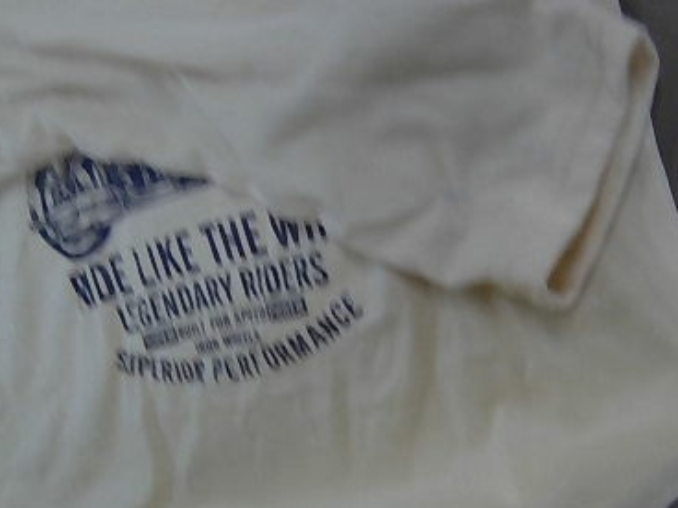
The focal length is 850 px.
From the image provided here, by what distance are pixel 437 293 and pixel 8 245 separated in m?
0.207

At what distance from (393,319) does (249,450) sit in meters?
0.092

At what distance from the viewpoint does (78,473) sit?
1.316 feet

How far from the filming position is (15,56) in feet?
1.214

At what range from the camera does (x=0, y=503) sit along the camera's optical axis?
429 mm

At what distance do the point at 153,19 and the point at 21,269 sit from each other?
136 mm

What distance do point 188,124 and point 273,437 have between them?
0.127m

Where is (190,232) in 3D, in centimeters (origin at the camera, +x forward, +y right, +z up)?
(33.9, -5.7, 0.8)

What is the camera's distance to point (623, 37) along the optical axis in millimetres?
250

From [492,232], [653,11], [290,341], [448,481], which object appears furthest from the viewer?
[290,341]

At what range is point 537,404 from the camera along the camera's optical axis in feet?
0.958

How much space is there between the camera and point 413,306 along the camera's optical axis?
11.94 inches

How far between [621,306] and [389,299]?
82 mm

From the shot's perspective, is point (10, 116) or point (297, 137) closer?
point (297, 137)

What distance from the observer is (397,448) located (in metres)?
0.320

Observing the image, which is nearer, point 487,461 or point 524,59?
point 524,59

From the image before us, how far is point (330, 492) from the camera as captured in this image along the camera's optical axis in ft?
1.114

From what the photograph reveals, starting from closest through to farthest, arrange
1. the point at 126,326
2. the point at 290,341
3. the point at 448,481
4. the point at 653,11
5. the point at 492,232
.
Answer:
the point at 653,11
the point at 492,232
the point at 448,481
the point at 290,341
the point at 126,326

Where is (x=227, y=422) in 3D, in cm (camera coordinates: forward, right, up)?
(35.4, -4.6, -7.0)

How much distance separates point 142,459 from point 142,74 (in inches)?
6.48

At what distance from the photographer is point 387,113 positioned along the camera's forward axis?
0.953 feet

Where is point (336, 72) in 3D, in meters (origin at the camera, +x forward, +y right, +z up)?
(0.297, -0.001, 0.062)

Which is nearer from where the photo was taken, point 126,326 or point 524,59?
point 524,59
